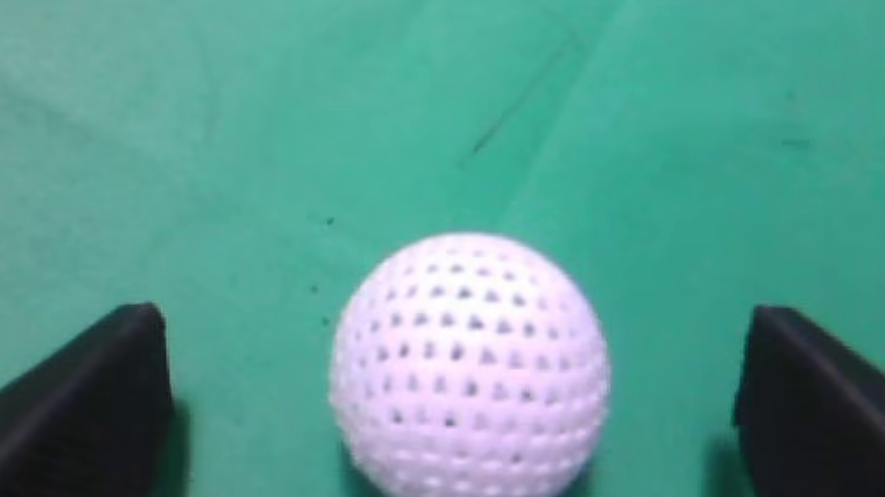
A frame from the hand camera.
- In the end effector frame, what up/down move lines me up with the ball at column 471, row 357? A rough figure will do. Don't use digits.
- up: one centimetre
